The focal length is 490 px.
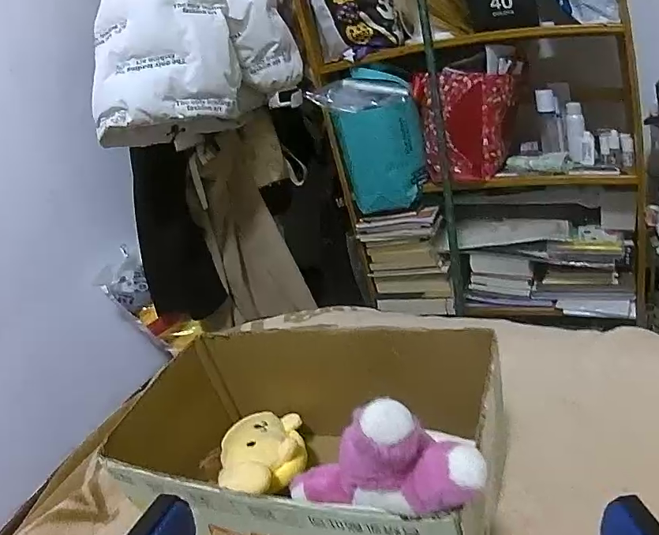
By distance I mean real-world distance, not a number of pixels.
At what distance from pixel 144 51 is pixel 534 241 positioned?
3.033 feet

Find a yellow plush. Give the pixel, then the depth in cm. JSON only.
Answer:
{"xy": [263, 447], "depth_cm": 32.7}

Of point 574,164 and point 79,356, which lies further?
point 79,356

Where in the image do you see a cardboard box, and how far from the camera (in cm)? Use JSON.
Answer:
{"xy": [320, 533], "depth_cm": 21.9}

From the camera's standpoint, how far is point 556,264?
1030 millimetres

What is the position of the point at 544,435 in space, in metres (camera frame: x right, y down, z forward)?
(0.168, 0.129, 0.338)

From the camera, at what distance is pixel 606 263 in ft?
3.210

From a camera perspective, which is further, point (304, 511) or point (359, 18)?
point (359, 18)

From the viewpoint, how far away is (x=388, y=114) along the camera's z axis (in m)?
1.001

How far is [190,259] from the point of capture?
1160 mm

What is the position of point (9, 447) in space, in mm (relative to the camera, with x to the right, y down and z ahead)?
(-850, 408, 1003)

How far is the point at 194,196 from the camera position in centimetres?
113.4

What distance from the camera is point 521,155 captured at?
1.053 metres

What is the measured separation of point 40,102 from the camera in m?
1.087

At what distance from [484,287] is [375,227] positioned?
297 millimetres

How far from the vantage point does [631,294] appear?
97.5 cm

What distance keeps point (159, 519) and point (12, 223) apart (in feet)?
4.072

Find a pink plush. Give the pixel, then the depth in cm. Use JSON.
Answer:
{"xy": [391, 458], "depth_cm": 17.7}

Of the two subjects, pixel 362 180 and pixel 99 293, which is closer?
pixel 362 180

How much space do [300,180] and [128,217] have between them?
1.626 feet
